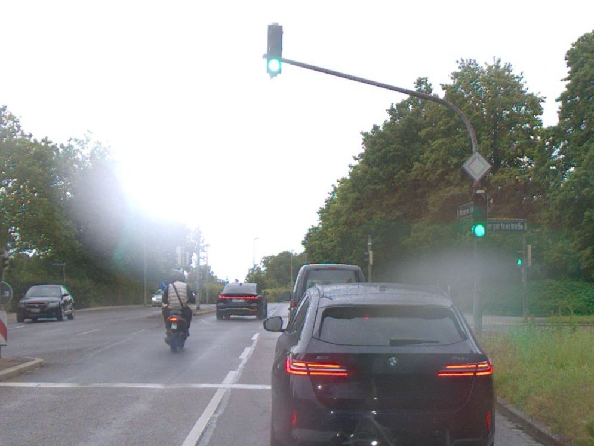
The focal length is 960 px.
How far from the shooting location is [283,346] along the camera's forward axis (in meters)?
7.25

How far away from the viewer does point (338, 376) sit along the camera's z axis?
7.19 m

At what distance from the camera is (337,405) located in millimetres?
7116

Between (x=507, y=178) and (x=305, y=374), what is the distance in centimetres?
4927

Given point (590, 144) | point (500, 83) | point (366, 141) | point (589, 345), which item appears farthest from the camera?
point (366, 141)

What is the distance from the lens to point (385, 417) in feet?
23.3

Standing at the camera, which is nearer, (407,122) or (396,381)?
(396,381)

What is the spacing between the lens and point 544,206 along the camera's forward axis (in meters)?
54.9

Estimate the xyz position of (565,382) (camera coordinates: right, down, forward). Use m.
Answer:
(2.99, 1.69, 10.58)

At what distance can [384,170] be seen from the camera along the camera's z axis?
213 ft

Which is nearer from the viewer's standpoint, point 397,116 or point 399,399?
point 399,399

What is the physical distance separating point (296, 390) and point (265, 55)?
11177 millimetres

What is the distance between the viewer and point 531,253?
39.8 m

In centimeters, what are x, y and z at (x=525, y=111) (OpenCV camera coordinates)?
(1433, -667, 6036)

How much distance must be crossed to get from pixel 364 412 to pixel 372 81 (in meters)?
11.5

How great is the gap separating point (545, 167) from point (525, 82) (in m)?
9.31

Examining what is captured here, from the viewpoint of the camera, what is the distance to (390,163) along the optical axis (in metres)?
65.3

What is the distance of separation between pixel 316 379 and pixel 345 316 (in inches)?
19.7

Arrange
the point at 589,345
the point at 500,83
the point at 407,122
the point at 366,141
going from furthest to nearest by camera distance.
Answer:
the point at 366,141 > the point at 407,122 > the point at 500,83 > the point at 589,345

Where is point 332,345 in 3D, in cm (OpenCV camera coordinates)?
(27, 88, 720)

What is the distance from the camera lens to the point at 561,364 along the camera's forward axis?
12.7m

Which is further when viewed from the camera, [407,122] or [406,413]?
[407,122]

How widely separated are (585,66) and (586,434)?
43283 millimetres
